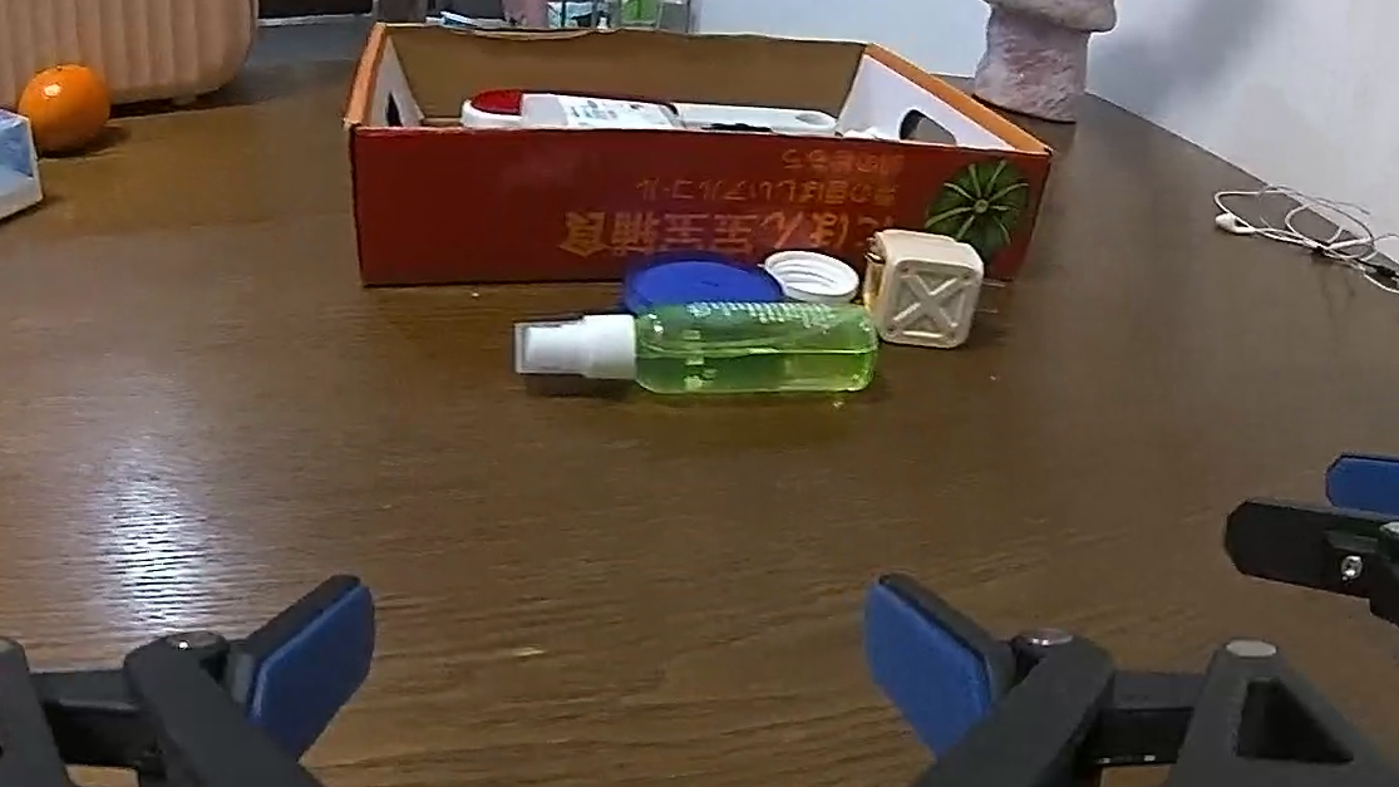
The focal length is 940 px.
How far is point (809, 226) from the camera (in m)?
0.413
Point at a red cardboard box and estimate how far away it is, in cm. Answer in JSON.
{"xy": [691, 225], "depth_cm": 40.2}
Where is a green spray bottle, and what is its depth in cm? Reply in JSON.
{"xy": [725, 349], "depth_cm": 32.7}
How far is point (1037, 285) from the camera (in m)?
0.452
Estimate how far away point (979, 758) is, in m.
0.073
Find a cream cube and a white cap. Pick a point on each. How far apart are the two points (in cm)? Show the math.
Cream cube: pixel (924, 285), depth ≈ 37.0 cm
White cap: pixel (807, 271), depth ≈ 40.0 cm
Gap in the image plane ≈ 4.4 cm
Depth gap = 40.0 − 37.0 = 3.0 cm
Distance = √(gap in the image plane² + depth gap²) = √(4.4² + 3.0²) = 5.3 cm
